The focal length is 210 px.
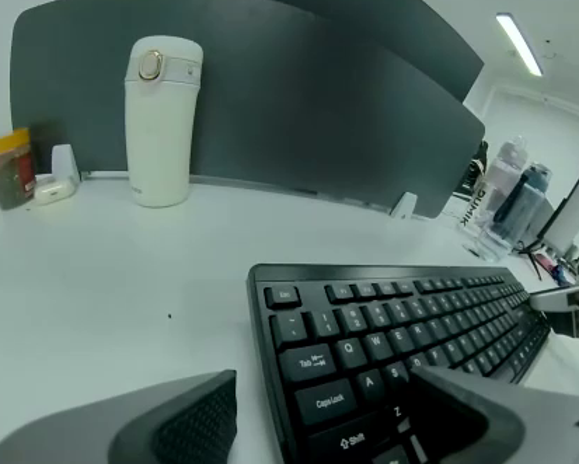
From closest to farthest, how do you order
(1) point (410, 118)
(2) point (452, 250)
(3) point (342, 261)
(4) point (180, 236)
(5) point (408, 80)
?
1. (4) point (180, 236)
2. (3) point (342, 261)
3. (5) point (408, 80)
4. (1) point (410, 118)
5. (2) point (452, 250)

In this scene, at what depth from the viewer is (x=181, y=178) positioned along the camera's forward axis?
0.228 meters

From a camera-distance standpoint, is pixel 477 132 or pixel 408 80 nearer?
pixel 408 80

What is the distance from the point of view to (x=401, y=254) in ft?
0.887

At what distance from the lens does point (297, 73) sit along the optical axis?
23.8cm

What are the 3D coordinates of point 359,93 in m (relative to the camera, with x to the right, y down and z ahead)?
(0.091, -0.196, 0.262)

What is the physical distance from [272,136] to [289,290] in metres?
0.231

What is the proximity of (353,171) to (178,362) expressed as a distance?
0.333 metres

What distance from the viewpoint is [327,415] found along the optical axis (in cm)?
7.4

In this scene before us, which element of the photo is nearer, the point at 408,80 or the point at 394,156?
the point at 408,80

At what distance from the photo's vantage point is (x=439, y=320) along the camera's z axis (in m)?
0.116

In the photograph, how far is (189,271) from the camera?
6.46 inches

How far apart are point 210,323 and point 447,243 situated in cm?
45.4

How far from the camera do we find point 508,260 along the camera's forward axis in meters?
0.416

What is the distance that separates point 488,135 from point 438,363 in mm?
4622

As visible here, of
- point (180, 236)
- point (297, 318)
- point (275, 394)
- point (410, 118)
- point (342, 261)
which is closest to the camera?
point (275, 394)

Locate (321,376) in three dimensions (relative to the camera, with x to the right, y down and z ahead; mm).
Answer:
(15, 71, 87)

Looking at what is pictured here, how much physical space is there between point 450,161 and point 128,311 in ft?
1.715

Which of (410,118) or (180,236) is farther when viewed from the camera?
(410,118)

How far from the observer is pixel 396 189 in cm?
36.4

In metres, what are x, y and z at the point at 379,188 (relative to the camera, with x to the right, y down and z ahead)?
(0.159, -0.082, 0.358)

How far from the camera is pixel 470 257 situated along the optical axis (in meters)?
0.344

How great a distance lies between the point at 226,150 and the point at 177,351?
0.246 meters
